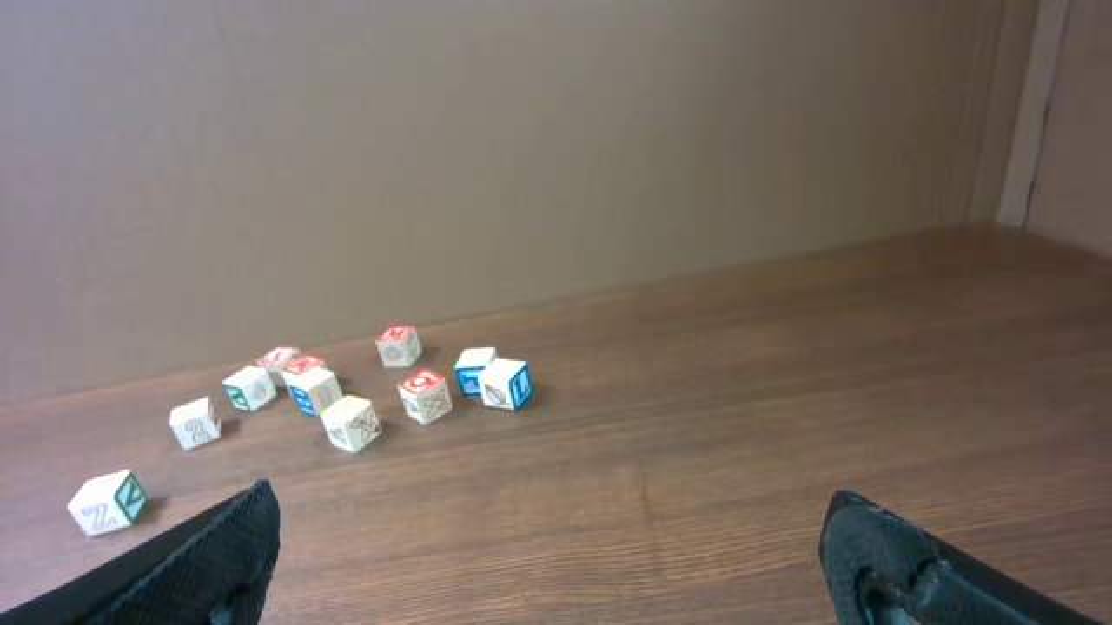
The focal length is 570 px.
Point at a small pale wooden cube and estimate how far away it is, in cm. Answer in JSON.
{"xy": [106, 506], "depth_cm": 39.5}
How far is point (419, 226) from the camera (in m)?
0.592
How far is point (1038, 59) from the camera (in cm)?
55.9
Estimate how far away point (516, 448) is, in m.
0.411
